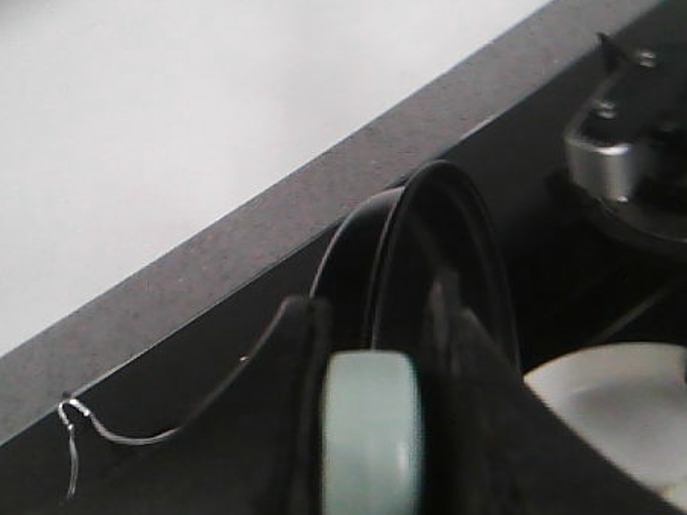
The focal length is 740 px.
Q: Depth-wise, the spot at pixel (x=491, y=56) or the spot at pixel (x=540, y=306): which comes first?
A: spot at pixel (x=540, y=306)
Q: Judging from the image, how far is the spot at pixel (x=105, y=316) from the spot at pixel (x=294, y=122) in meters?
A: 0.229
Q: Find the depth of the spot at pixel (x=46, y=306). Report lengths in meters.
A: 0.656
Q: How far away from the viewer does the spot at pixel (x=569, y=330) sit in meters?
A: 0.449
Q: Looking at this photo, would you say the spot at pixel (x=294, y=122) is nearer to the camera than the spot at pixel (x=587, y=369)? Yes or no?
A: no
Q: Could you estimate how far the spot at pixel (x=105, y=316) is from the camera in meters?
A: 0.648
